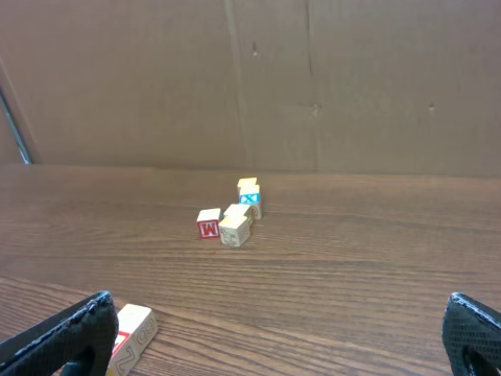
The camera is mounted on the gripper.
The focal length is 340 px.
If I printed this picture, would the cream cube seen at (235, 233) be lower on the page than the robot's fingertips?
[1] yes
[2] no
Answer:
2
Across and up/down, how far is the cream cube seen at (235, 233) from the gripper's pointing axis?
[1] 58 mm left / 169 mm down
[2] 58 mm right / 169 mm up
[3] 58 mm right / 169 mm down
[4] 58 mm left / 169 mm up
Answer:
1
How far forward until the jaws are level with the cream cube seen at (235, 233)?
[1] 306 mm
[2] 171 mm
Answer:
1
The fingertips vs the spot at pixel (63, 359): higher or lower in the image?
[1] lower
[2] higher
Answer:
2
